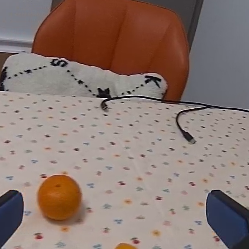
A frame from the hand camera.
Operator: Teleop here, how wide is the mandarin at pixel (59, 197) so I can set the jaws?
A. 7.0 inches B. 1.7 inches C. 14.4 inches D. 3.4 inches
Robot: B
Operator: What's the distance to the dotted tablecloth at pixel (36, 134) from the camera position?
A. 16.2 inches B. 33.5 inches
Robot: A
